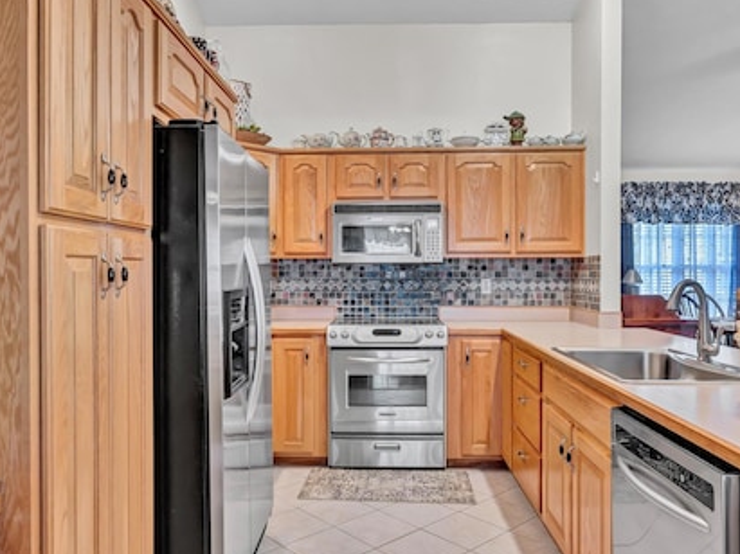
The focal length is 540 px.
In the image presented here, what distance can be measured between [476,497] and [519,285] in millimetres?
1591

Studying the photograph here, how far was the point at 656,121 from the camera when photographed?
5.53 m

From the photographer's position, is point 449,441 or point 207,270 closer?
point 207,270

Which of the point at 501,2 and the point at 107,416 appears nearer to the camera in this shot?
the point at 107,416

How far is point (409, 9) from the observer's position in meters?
3.83

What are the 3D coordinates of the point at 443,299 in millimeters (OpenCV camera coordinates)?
(537, 167, 3963)

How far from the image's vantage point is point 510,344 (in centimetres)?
320

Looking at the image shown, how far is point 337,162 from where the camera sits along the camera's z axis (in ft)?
12.1

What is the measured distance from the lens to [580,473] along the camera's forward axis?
6.52 feet

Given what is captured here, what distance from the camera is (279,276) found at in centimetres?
400

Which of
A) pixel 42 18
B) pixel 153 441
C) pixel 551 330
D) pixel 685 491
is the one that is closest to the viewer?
pixel 42 18

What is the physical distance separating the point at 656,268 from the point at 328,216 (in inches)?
202

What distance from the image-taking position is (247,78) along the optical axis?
13.2 feet

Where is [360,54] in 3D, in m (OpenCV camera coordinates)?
(-0.07, -1.63, 4.02)

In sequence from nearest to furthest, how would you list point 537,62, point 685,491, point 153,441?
point 685,491
point 153,441
point 537,62

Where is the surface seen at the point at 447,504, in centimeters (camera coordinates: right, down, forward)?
(41, 122, 287)

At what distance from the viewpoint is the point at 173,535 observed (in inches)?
67.0

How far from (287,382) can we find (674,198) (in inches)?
227

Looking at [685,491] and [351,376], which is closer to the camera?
[685,491]

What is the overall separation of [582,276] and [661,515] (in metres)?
2.45

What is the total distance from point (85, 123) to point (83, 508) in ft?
2.85

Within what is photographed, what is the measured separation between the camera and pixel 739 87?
16.1 ft

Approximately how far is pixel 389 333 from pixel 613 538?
1.90 metres
